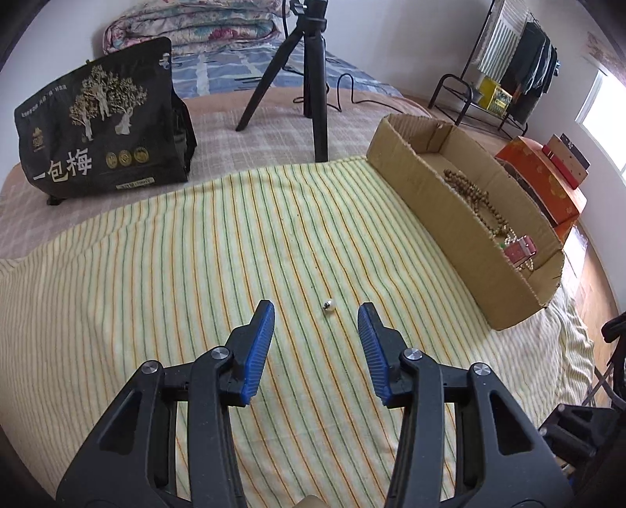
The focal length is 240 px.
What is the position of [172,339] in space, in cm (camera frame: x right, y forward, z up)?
(-9.4, 13.2, -6.2)

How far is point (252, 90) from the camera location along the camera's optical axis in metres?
0.37

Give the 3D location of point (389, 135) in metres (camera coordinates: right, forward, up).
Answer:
(0.080, 0.227, 0.117)

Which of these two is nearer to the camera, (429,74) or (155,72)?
(155,72)

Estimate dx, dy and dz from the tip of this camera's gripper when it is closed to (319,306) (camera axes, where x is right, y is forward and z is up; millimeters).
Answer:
(4, 36, -8)

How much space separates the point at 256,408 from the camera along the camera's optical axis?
0.393 ft

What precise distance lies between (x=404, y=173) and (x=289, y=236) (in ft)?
0.44

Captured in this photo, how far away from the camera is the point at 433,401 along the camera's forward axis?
0.05 m

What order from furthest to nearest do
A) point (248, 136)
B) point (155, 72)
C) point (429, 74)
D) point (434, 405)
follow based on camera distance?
point (429, 74)
point (248, 136)
point (155, 72)
point (434, 405)

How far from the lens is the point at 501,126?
6.502ft

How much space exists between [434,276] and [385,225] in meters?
0.07

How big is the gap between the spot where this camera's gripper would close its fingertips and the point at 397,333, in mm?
54

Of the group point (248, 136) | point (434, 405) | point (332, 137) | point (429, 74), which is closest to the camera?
point (434, 405)

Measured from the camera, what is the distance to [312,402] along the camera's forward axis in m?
0.13

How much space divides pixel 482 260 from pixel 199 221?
0.24 metres

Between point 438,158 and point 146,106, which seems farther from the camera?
point 438,158

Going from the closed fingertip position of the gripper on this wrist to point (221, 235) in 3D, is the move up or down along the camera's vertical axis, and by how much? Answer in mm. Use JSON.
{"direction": "up", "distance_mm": 44}

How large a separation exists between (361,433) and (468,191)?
304 millimetres

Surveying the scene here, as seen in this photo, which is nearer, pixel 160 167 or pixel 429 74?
pixel 160 167

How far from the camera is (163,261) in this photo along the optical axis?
0.16m

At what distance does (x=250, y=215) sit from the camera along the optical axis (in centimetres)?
20.0

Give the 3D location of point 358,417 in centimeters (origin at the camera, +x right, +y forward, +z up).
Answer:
(2.9, 12.6, -11.1)

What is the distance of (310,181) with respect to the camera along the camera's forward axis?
9.37 inches

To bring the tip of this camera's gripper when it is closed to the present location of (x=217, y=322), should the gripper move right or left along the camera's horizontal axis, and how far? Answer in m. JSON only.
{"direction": "left", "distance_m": 0.064}

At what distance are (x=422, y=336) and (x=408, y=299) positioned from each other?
3.3 cm

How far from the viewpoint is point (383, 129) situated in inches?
9.21

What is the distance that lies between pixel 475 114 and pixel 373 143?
2.59 metres
